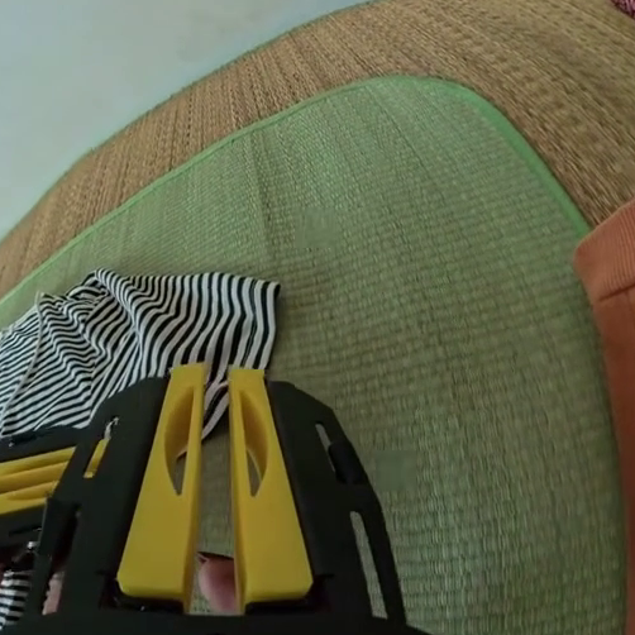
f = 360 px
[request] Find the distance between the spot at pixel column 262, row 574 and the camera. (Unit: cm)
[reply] 5.4 cm
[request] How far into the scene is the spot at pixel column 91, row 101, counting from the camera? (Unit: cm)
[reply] 57.5 cm
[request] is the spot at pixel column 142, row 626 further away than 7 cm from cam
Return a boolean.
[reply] false
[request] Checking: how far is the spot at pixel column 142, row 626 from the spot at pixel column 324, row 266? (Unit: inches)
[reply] 10.3 in
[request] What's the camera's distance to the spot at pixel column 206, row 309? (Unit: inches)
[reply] 11.5 in
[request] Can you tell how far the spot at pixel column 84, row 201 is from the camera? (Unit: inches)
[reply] 21.5 in
